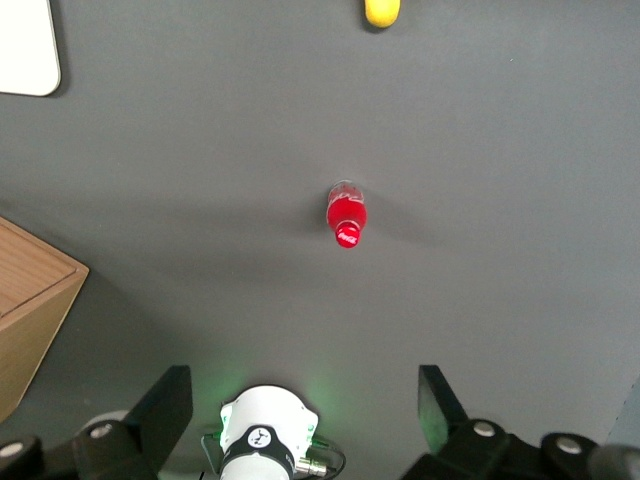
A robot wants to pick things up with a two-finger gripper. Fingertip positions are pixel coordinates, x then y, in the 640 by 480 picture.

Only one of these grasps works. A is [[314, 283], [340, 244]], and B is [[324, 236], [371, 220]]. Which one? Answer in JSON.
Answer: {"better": "B", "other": "misses"}

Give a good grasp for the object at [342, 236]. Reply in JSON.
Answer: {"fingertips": [[326, 230], [368, 225]]}

